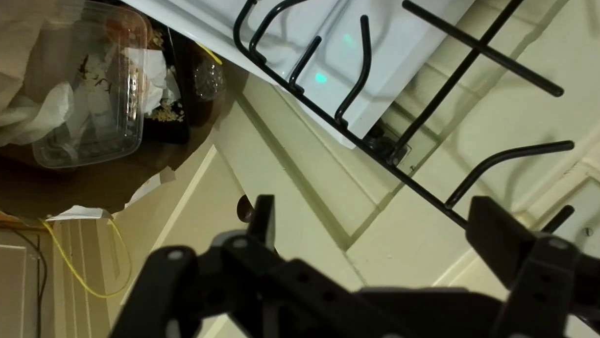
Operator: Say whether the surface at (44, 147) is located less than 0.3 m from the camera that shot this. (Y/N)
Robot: N.
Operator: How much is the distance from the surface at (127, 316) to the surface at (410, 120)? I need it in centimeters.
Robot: 38.9
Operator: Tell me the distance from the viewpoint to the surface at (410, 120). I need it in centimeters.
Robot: 42.1
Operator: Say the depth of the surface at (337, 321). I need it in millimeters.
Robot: 74
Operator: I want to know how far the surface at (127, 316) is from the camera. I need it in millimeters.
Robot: 84
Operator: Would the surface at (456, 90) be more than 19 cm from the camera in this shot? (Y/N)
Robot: Y.
